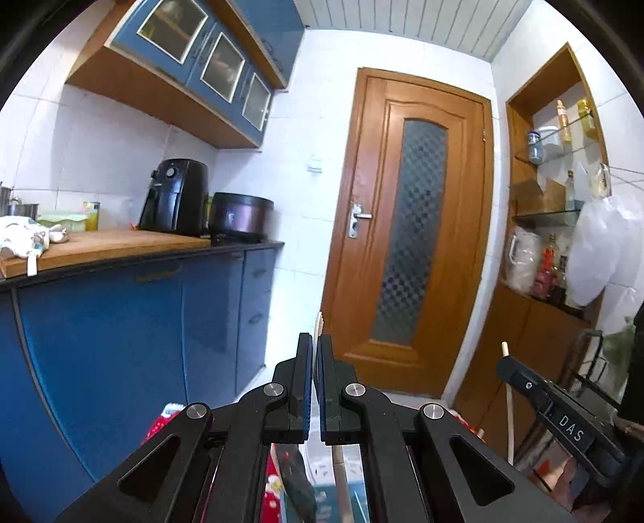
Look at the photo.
[request] What's the distance from my viewpoint to point (372,127) (cm)?
[reply] Around 118.0 centimetres
[request] Guess how far the wooden door at (411,241) is from the lens. (in cm)
[reply] Around 125.0 centimetres
[request] How far away does point (499,309) sit from the point where this was shot (cm)?
[reply] Around 98.5 centimetres
[request] Is point (255,113) in front of point (426,383), as seen from the camera? True or false?
[reply] True
[request] What distance is point (415,160) from the camera at (cm)?
[reply] Around 117.5 centimetres
[request] The wooden door at (411,241) from point (426,383), distance (cm)?
[reply] Around 87.1 centimetres
[request] How far is point (335,118) from where the picture was taken (cm)?
[reply] Around 120.7 centimetres
[request] How far back from the lens is point (320,296) (cm)?
[reply] Around 137.8 centimetres
